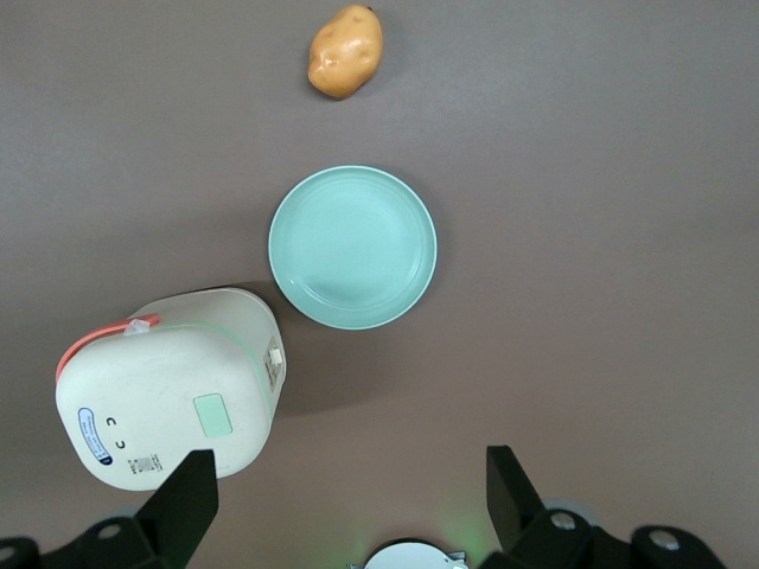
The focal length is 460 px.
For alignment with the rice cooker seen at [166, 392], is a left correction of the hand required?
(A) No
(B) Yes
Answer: (B)
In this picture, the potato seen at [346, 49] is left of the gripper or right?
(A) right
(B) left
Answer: (B)
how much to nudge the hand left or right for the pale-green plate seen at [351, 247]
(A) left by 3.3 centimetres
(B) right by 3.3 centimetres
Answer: (A)
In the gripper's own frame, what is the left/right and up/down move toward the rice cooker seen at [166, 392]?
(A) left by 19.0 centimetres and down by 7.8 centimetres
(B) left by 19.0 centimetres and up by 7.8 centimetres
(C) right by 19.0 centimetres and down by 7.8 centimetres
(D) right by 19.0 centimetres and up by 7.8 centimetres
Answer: (A)
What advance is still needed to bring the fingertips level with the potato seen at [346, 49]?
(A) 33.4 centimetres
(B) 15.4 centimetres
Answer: (A)
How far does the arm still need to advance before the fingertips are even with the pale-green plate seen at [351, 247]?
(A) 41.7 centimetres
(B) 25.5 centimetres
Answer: (A)
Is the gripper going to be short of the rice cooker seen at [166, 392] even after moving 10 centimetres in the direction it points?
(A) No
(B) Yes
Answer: (B)
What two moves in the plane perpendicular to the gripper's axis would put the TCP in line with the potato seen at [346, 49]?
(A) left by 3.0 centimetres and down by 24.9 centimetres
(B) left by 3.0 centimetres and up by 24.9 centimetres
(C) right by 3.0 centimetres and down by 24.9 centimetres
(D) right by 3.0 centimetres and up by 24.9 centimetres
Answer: (B)
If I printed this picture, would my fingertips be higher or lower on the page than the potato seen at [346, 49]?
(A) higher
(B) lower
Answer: (B)
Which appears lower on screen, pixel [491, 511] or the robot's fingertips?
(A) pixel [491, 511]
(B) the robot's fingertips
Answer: (A)
